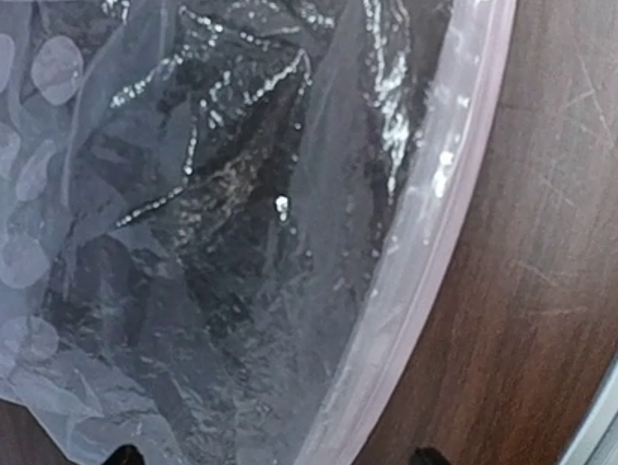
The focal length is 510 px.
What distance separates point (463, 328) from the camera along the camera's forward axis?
167 mm

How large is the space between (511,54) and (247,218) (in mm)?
101

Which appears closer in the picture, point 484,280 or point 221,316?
point 484,280

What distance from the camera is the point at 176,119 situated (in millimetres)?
166

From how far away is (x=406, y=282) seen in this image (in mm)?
136

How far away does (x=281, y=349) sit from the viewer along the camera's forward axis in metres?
0.191

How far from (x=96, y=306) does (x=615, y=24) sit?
0.221 metres

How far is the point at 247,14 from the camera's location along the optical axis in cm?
14.6

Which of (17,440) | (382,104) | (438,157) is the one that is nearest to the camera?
(438,157)

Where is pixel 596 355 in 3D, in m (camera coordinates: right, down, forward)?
(0.102, 0.044, 0.157)

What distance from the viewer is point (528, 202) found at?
0.477ft

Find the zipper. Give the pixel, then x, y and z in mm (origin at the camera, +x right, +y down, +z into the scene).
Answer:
[424, 212], at (29, -5, 126)

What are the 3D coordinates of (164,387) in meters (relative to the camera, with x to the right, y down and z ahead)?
(-0.064, 0.070, 0.214)

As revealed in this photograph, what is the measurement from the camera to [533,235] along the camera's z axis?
0.488 feet

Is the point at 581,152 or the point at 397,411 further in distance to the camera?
the point at 397,411

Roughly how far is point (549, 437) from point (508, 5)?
6.18 inches

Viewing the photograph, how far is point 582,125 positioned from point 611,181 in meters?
0.020

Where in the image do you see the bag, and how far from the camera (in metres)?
(154, 212), 0.183 metres

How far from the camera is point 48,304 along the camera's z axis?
20.9 centimetres
